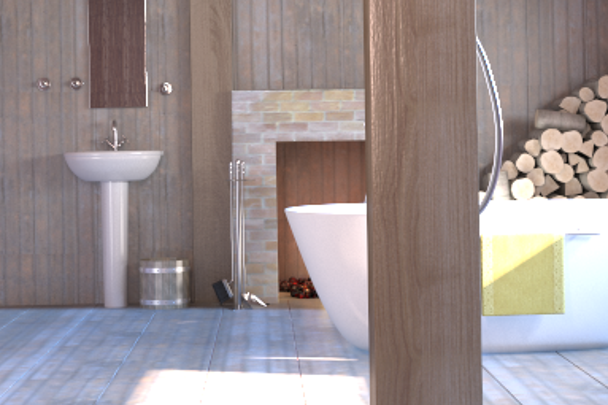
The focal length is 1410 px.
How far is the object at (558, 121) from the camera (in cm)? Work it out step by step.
Edges: (534, 121), (588, 123)
Actual span ≈ 33.1 cm
Span in the image = √((588 − 534)² + (123 − 121)²) = 54 px
Distance from the camera = focal length × actual span / span in the image = 1410 × 33.1 / 54 = 864.3 cm
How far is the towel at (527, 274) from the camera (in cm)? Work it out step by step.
Edges: (481, 274), (564, 274)
Actual span ≈ 35.7 cm
Span in the image = 564 − 481 = 83 px
Distance from the camera = focal length × actual span / span in the image = 1410 × 35.7 / 83 = 606.5 cm
